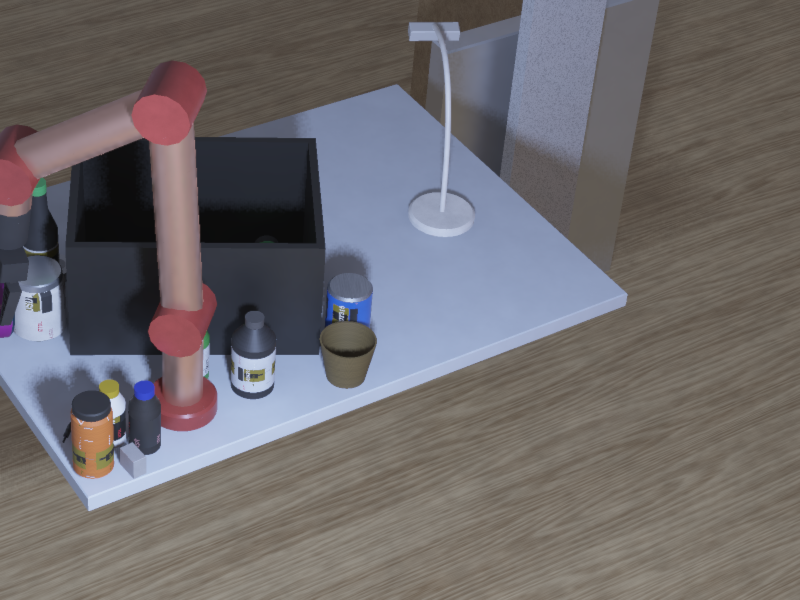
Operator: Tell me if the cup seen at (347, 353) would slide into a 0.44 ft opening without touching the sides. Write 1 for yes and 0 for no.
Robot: 1
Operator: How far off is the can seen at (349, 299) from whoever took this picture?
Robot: About 10.1 ft.
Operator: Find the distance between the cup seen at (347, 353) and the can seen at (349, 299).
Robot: About 0.3 ft.
